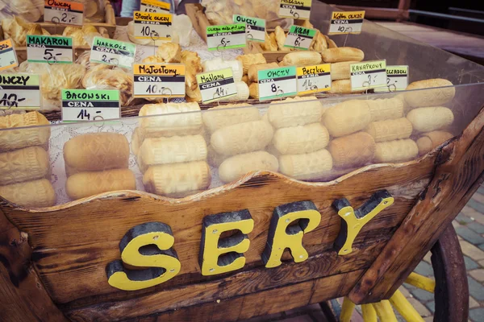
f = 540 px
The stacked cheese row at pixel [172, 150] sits 95 cm from the camera.
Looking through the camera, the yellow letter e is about 96 cm away.
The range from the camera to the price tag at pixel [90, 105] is 100 cm.
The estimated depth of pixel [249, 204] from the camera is 95 cm.
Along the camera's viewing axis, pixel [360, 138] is 106 cm out.
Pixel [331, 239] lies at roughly 108 cm from the camera.
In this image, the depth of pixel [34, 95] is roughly 103 cm.
